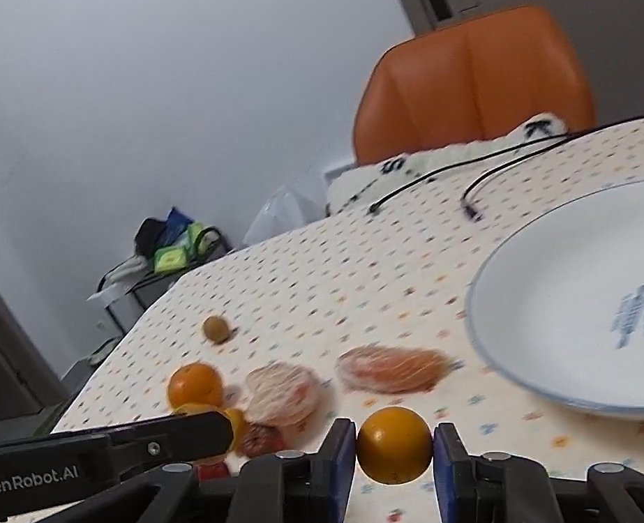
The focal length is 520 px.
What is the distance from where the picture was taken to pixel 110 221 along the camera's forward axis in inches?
89.91

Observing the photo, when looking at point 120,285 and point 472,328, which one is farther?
point 120,285

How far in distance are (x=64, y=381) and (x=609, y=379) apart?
302.8 centimetres

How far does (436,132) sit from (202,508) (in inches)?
37.70

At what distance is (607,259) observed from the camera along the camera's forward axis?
0.289m

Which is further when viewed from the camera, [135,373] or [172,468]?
[135,373]

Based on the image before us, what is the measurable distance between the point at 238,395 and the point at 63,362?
2798mm

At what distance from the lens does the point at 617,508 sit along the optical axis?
6.5cm

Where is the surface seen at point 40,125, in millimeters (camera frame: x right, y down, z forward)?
(-1338, -652, 2145)

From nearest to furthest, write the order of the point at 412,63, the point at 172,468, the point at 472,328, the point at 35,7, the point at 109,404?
1. the point at 172,468
2. the point at 472,328
3. the point at 109,404
4. the point at 412,63
5. the point at 35,7

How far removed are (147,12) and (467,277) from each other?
1915 mm

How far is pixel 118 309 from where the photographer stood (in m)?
2.255

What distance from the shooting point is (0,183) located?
235.9 centimetres

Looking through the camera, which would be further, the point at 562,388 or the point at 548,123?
the point at 548,123

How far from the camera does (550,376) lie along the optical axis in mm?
231

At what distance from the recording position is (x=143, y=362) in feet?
1.702

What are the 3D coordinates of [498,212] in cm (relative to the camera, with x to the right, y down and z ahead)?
(15.6, -4.6, 44.6)

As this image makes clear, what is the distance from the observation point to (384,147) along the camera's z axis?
983mm

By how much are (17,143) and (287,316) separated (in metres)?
2.394

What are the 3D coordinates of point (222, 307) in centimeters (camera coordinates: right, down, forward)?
(-10.6, 4.8, 54.8)

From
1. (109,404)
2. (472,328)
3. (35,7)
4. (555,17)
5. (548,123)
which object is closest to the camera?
(472,328)

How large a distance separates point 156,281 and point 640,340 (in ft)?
6.858

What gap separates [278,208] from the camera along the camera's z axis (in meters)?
1.795
